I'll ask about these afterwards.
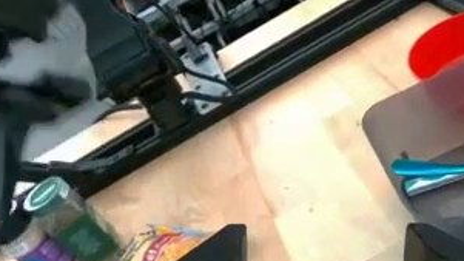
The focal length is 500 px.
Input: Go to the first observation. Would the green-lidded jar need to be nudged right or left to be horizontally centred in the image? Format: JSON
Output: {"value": "right"}
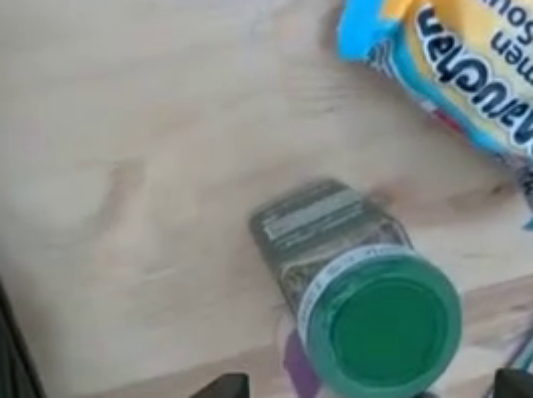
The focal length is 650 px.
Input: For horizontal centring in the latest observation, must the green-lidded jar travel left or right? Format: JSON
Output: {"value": "left"}
